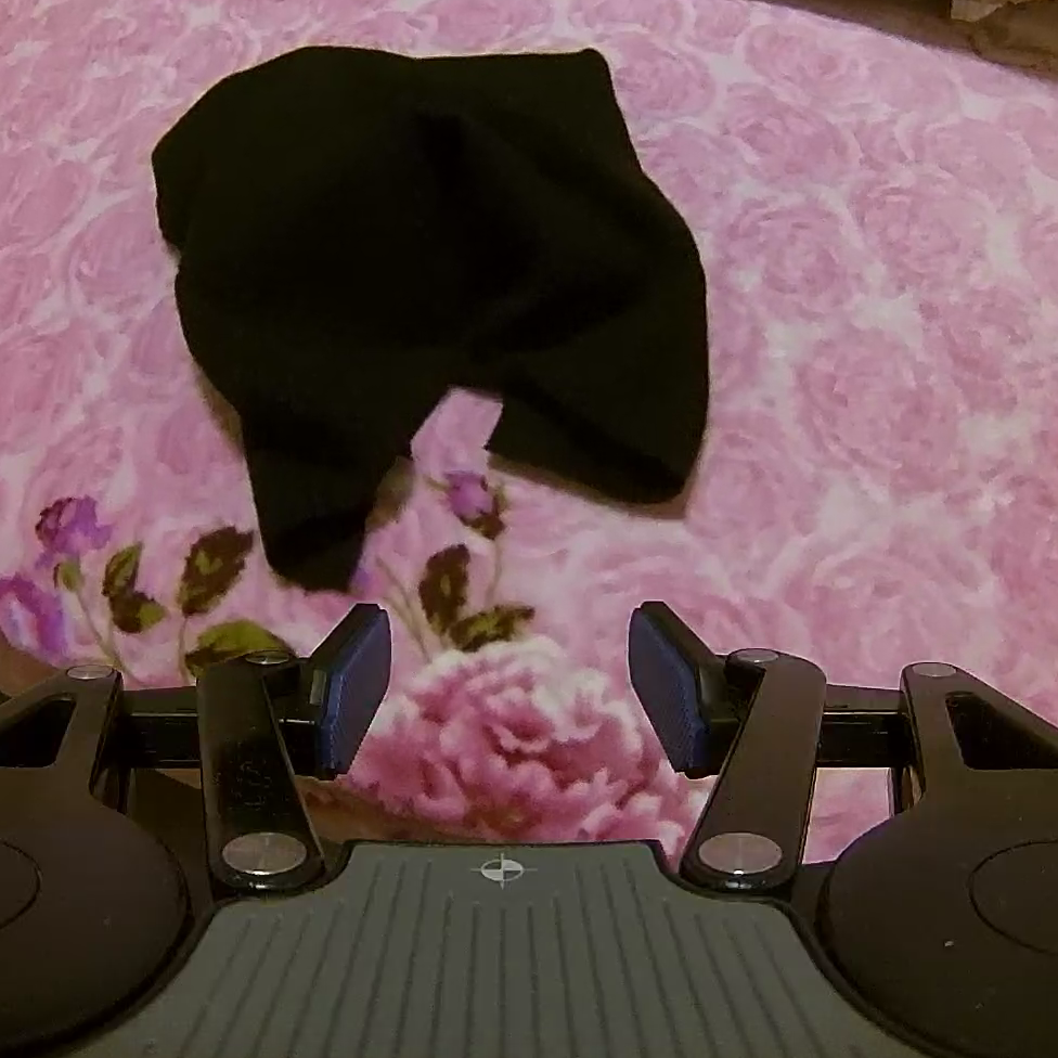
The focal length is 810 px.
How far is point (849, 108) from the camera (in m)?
0.70
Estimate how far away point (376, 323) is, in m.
0.57
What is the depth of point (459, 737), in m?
0.42
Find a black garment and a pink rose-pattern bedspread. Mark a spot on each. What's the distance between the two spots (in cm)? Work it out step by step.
Black garment: at (505, 231), depth: about 57.7 cm
Pink rose-pattern bedspread: at (1030, 422), depth: about 50.3 cm
Offset in the image plane: about 41.1 cm
Depth offset = 57.7 - 50.3 = 7.4 cm
Distance = sqrt(offset in the image plane^2 + depth offset^2) = sqrt(41.1^2 + 7.4^2) = 41.8 cm
